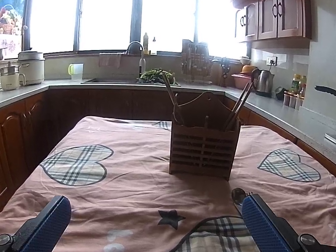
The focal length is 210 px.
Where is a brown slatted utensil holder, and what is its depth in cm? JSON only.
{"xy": [203, 146], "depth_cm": 43.7}
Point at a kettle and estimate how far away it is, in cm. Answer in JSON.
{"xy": [262, 80], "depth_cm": 155.1}
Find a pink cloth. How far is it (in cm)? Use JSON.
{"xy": [130, 184], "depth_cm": 41.4}
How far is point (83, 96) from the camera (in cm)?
155.4
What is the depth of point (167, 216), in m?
0.326
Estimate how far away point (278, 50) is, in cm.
155.4
